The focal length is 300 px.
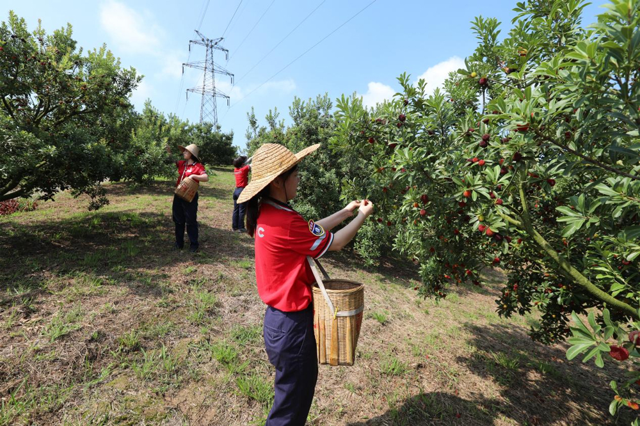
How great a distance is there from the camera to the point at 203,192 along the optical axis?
1182 cm

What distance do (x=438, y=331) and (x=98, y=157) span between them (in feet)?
20.7

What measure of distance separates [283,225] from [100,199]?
6851 millimetres

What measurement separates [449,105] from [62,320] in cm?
456

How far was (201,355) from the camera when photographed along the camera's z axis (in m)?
3.24

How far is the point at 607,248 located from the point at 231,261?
5.12 meters

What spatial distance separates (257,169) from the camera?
1.95 m

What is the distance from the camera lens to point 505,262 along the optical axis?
3.85m

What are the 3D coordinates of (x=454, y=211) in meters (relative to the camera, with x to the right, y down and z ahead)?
(1.24, -0.01, 2.73)

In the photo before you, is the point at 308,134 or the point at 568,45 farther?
the point at 308,134

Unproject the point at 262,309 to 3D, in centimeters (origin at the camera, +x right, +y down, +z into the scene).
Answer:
(-84, 143, 436)

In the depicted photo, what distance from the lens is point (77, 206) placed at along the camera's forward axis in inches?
308

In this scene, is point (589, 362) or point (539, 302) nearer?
point (539, 302)

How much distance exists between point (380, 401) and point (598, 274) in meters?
2.33

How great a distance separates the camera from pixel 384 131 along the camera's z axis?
298 cm

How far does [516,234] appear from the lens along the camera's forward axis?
293 centimetres

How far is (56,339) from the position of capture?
2992 mm

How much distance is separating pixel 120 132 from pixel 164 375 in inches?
208

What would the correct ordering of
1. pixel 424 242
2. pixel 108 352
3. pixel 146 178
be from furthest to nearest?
pixel 146 178
pixel 424 242
pixel 108 352

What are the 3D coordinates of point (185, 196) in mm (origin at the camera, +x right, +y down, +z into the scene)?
(-2215, -270, 4891)

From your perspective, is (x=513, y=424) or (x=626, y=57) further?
(x=513, y=424)

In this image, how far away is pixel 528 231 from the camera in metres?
2.18

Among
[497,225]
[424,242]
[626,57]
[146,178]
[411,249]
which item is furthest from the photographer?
[146,178]
